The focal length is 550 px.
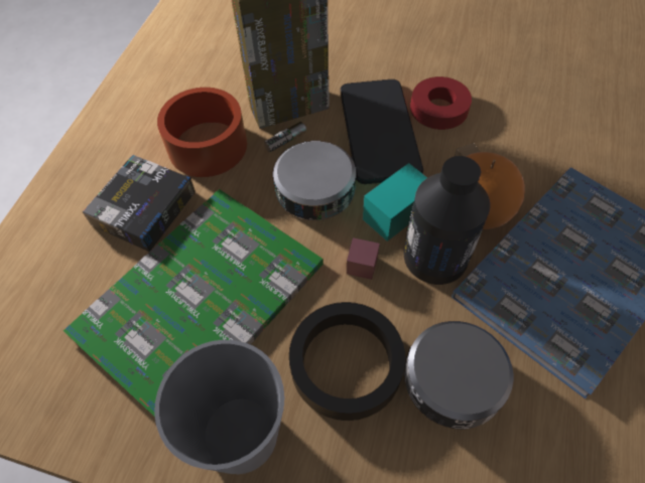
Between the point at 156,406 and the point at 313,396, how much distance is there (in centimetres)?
13.1

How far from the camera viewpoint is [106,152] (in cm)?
63.5

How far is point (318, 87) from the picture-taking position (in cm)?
63.0

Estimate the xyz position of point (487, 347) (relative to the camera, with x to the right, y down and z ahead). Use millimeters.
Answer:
(137, 88, 464)

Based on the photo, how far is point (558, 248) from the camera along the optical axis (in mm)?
540

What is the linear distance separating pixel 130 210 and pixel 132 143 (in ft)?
0.40

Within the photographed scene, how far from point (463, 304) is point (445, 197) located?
0.12m

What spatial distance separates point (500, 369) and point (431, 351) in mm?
56

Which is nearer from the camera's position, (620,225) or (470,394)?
(470,394)

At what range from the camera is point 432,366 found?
45.6 cm

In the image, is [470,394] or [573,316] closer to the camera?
[470,394]

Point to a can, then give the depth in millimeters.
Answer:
[458,374], 452 millimeters

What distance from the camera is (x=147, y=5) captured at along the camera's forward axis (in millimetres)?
2038

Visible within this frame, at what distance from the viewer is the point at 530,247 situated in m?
0.54

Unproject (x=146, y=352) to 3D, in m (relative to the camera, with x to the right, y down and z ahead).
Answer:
(-0.157, 0.100, 0.493)

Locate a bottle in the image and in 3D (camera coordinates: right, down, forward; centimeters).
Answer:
(446, 222), at (10.2, -1.5, 45.5)

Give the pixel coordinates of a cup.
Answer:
(221, 407)

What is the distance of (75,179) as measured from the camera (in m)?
0.61

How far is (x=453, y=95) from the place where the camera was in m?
0.65

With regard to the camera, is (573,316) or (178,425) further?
(573,316)
